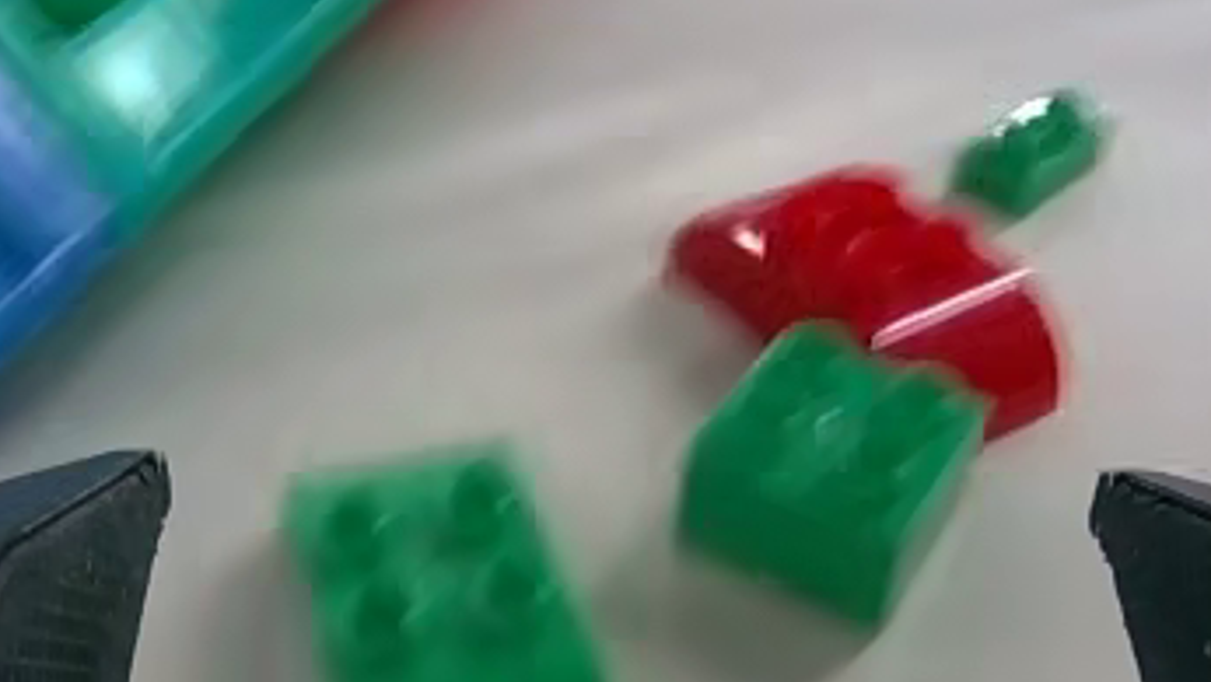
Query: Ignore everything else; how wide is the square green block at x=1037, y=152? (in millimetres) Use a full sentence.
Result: The estimated width of the square green block at x=1037, y=152 is 17 mm.
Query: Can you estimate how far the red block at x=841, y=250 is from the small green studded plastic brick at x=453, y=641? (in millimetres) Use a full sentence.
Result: Measured in 3D, the distance from the small green studded plastic brick at x=453, y=641 to the red block at x=841, y=250 is 104 mm.
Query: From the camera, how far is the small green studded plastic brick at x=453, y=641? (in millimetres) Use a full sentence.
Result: The estimated depth of the small green studded plastic brick at x=453, y=641 from the camera is 161 mm.
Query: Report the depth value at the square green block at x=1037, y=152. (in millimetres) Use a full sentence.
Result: The square green block at x=1037, y=152 has a depth from the camera of 262 mm.
